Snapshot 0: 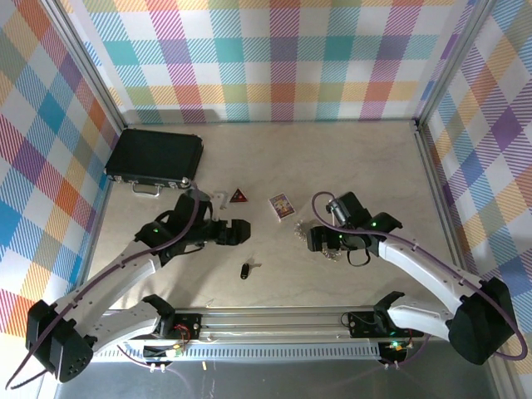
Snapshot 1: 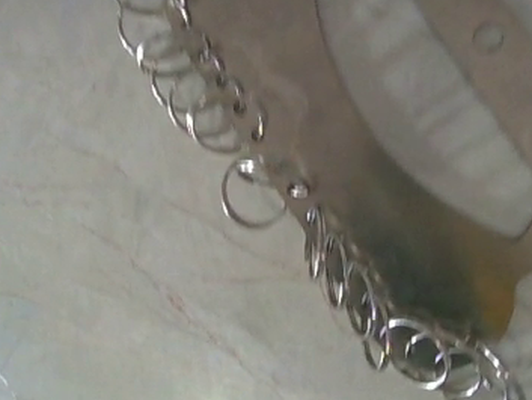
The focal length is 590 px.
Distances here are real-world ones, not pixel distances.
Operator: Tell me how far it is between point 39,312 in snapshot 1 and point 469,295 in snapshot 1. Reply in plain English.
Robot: Looks like 146 mm.
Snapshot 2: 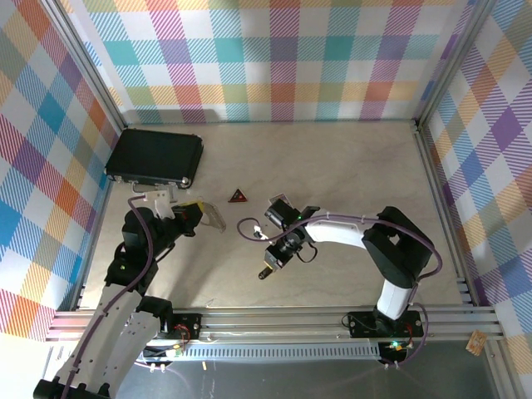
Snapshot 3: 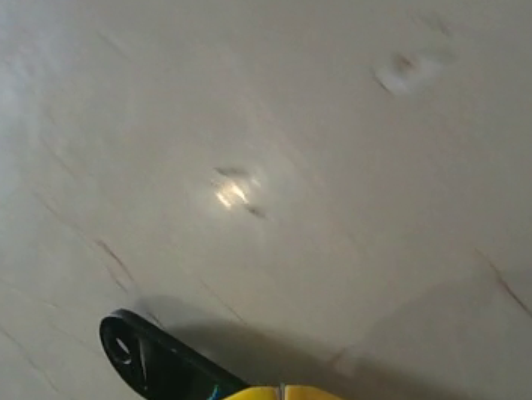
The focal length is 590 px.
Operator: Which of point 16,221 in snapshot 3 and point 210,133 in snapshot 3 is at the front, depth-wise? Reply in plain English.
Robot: Point 210,133 in snapshot 3 is closer to the camera.
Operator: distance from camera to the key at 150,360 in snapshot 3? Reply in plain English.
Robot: I'd say 119 mm.
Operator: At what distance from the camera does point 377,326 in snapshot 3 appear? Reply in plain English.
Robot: About 101 mm from the camera.
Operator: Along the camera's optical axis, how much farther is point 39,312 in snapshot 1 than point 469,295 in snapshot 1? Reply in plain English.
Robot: Around 37 mm deeper.
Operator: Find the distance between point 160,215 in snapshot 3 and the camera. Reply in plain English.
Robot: 117 mm.
